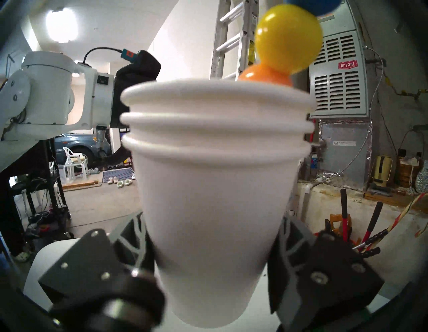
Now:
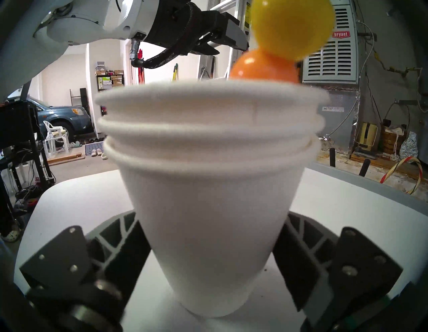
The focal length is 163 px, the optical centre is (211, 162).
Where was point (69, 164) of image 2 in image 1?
[85, 190]
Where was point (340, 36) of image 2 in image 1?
[347, 67]
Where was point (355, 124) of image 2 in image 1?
[369, 158]
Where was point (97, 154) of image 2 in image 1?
[113, 182]
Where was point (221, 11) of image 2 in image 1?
[226, 50]
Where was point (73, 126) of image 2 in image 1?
[93, 153]
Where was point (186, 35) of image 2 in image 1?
hidden
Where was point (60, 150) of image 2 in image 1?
[78, 176]
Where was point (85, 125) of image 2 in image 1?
[105, 153]
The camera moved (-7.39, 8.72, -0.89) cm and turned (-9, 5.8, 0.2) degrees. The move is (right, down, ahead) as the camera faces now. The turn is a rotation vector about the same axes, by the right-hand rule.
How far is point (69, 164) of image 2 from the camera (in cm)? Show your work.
In image 1: (85, 190)
Lens distortion: too large to triangulate
Depth: about 267.7 cm
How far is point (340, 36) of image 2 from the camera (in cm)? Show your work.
In image 1: (347, 67)
Lens distortion: too large to triangulate
Depth: about 74.6 cm
